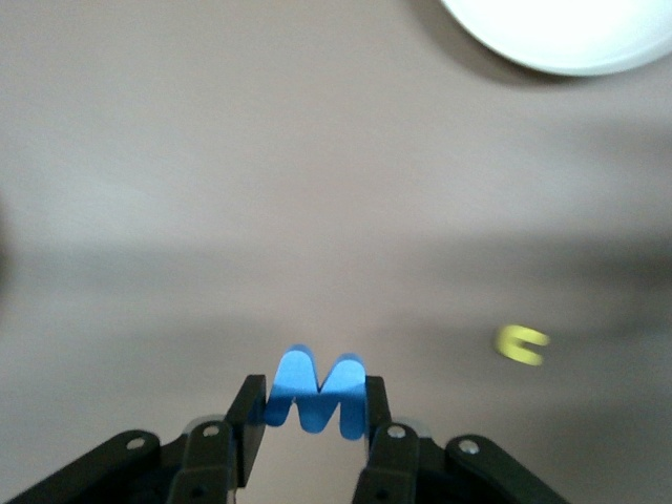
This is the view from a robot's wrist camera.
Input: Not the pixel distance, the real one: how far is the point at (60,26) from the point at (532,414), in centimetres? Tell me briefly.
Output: A string stretched from the point at (60,26) to the point at (532,414) would measure 41.6cm.
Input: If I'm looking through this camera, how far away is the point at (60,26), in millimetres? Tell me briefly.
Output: Seen from the camera, the point at (60,26) lies at a depth of 270mm.
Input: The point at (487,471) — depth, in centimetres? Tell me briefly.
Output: The camera is separated from the point at (487,471) by 9.8cm.
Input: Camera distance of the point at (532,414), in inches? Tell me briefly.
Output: From the lens, the point at (532,414) is about 11.1in away.
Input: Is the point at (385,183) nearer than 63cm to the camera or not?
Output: Yep
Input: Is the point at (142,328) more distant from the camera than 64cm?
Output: Nope
